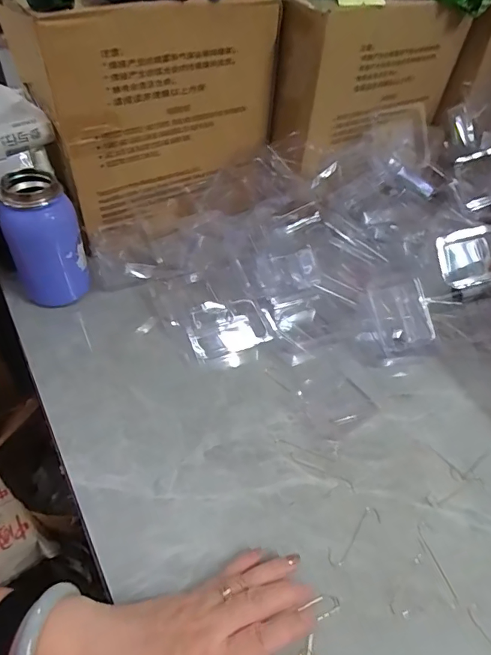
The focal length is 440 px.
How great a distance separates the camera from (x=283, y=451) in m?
0.421

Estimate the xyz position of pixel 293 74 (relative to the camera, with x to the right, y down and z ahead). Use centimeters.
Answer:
(6.0, -31.2, 54.0)

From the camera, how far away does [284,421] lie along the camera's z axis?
441mm

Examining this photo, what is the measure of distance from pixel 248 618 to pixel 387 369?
0.975ft

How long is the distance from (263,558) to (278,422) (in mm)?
134

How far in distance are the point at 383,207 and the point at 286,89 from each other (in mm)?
199

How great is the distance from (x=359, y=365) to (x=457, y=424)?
11.5 centimetres

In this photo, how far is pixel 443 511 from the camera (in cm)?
39.0

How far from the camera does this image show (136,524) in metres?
0.363

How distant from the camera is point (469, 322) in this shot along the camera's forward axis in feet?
1.791

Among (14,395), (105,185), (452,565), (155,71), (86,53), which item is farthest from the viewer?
(14,395)

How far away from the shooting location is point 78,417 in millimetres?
423

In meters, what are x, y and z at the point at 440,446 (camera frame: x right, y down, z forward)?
(0.195, 0.119, 0.438)

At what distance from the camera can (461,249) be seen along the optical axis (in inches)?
22.90

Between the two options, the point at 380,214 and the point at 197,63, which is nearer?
the point at 197,63

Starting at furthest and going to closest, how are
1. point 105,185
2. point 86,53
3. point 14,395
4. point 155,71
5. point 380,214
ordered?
point 14,395 → point 380,214 → point 105,185 → point 155,71 → point 86,53

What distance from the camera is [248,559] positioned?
1.100 feet

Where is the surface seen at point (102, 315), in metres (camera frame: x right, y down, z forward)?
(-0.170, -0.015, 0.521)

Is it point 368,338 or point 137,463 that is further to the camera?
point 368,338

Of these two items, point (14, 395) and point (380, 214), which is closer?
point (380, 214)

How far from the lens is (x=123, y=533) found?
0.357m

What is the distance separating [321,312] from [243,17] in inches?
13.80

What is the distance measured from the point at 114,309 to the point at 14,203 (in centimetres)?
15.8
